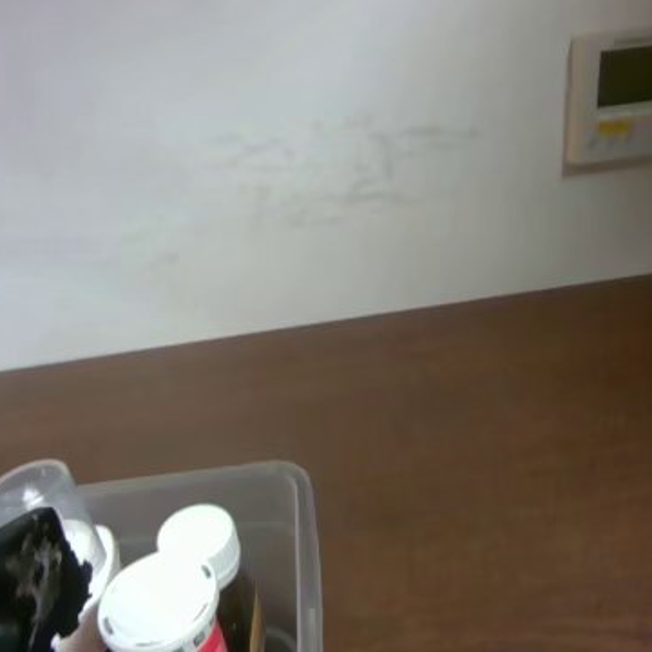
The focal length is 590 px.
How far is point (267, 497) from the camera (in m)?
0.283
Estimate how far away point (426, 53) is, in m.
0.551
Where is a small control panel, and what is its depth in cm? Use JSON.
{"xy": [636, 91], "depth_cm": 58.5}
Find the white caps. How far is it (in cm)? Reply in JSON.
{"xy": [200, 540], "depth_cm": 21.6}
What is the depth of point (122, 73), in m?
0.527
